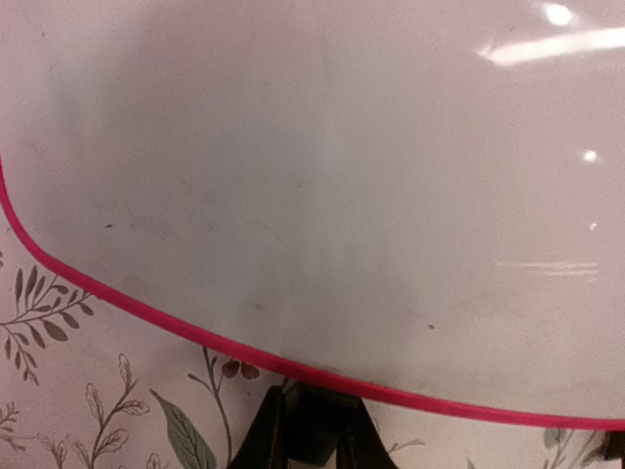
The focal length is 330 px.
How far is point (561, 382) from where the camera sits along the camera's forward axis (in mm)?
98

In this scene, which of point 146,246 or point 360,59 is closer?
point 146,246

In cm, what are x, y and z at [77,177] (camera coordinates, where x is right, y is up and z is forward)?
(-9.5, 2.2, 11.3)

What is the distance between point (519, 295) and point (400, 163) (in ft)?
0.223

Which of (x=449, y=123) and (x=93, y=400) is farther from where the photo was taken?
(x=449, y=123)

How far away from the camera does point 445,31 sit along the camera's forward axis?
5.49 inches

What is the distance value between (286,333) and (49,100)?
0.159 metres

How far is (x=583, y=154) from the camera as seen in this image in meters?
0.125

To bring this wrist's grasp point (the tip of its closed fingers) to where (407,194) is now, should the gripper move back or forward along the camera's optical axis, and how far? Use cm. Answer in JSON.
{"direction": "forward", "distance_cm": 2.2}

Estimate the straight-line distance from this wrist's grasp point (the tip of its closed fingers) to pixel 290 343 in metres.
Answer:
0.019

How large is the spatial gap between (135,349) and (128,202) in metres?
0.053

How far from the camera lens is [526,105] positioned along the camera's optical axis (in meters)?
0.130

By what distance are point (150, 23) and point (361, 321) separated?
0.559 ft

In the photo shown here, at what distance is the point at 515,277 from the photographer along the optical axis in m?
0.109

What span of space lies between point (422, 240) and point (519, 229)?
0.044 metres

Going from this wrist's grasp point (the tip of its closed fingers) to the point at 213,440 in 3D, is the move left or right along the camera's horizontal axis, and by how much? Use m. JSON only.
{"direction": "left", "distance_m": 0.032}

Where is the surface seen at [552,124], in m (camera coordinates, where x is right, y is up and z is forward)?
(0.119, 0.052, 0.128)

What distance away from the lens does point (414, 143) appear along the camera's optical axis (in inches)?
4.77

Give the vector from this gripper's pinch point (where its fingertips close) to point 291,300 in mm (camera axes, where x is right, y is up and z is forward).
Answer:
(-6, 29, 11)

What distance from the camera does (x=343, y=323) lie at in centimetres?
10.3

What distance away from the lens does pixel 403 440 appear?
0.093 metres

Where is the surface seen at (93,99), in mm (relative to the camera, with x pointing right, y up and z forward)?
(-100, 60, 123)

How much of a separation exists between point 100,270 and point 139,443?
63 millimetres

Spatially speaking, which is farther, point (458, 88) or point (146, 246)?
point (458, 88)

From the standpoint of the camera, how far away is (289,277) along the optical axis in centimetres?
10.6
